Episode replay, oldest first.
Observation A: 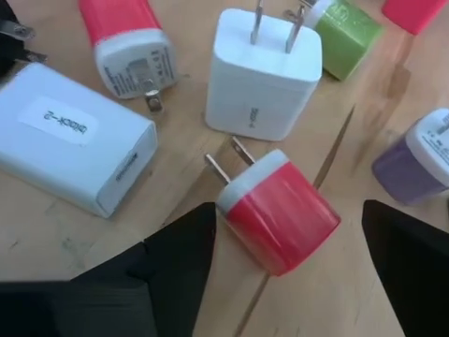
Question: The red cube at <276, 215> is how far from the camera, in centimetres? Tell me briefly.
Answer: The red cube at <276, 215> sits about 10.1 cm away.

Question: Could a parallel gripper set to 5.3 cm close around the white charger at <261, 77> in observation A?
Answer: yes

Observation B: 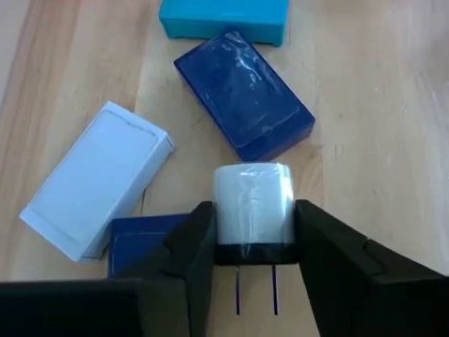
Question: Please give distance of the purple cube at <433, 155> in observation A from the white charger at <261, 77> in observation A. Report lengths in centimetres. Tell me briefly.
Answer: About 7.2 cm apart.

